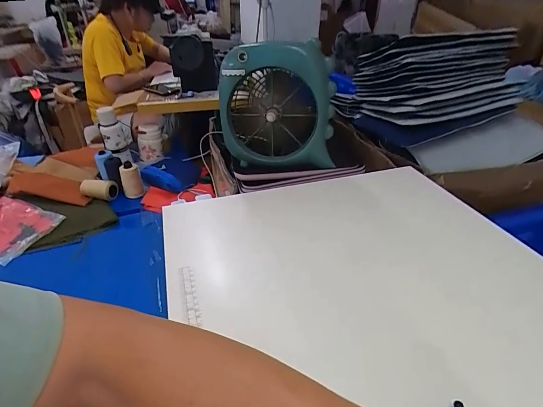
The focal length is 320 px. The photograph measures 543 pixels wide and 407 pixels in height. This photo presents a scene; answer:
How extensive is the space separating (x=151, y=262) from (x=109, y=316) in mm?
626

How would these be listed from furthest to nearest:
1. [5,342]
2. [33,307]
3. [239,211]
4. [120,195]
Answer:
[120,195]
[239,211]
[33,307]
[5,342]

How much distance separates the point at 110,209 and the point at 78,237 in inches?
5.56

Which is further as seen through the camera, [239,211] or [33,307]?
[239,211]

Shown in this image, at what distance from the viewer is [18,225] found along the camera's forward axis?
0.903 meters

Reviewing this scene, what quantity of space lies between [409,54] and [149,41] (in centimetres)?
140.4

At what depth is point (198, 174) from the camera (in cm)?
125.2

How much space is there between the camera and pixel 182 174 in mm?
1273

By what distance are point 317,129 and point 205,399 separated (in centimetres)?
58.5

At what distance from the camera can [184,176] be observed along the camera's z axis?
50.24 inches

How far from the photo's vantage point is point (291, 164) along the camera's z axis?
27.87 inches

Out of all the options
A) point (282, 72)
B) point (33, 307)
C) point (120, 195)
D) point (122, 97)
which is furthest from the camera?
point (122, 97)

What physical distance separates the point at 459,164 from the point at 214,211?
0.692 m

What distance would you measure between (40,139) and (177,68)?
1.471 metres

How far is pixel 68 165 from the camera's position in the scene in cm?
118.4

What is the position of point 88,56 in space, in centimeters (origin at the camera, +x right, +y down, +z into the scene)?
(-87.1, -69.9, 147.9)

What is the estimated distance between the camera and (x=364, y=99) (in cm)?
110.7

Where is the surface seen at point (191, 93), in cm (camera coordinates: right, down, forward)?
(-31.7, -43.2, 124.7)

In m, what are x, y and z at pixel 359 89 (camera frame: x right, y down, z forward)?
(0.287, -0.375, 1.072)

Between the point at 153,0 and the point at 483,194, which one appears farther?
the point at 153,0

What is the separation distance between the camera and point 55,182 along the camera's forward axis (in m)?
1.089

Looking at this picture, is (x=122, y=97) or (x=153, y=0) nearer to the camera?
(x=122, y=97)

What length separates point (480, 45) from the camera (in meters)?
0.995
